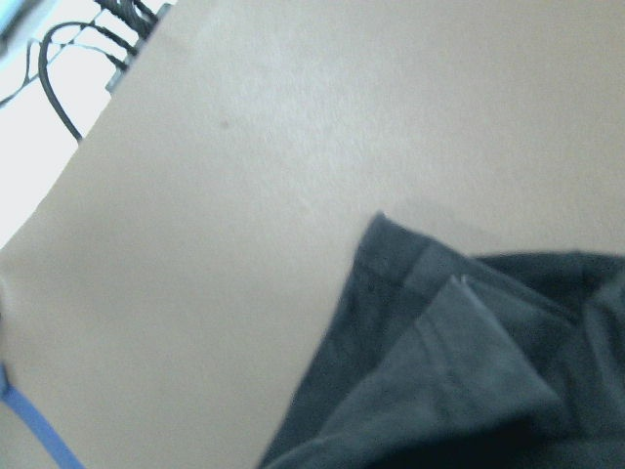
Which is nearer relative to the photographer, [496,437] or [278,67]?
[496,437]

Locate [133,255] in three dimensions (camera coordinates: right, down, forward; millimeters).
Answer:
(-97, 12, 243)

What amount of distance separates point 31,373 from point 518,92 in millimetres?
286

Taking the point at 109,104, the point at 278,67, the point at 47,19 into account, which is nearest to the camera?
the point at 278,67

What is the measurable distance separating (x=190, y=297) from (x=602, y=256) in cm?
18.4

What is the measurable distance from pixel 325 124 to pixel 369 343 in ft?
0.361

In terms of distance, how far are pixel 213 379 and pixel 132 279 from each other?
7.1 cm

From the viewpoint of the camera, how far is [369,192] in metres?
0.215

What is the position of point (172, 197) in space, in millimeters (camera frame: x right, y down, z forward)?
(-77, -19, 245)

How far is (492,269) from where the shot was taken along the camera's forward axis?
7.09 inches

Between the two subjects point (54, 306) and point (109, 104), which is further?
point (109, 104)

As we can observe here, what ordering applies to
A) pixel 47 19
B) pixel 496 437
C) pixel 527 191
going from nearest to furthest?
pixel 496 437
pixel 527 191
pixel 47 19

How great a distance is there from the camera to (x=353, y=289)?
7.94 inches

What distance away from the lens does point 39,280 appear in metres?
0.256

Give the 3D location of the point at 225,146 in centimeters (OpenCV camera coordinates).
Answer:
(-4.8, -4.7, 24.3)

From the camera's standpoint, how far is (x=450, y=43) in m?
0.221

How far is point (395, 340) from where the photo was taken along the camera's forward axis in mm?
189

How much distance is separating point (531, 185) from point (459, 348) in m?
0.080

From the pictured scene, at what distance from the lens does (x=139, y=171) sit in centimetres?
25.5

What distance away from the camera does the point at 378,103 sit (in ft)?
0.736

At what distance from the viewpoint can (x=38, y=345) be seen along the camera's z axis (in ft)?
0.809

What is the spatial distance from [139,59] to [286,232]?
0.486ft
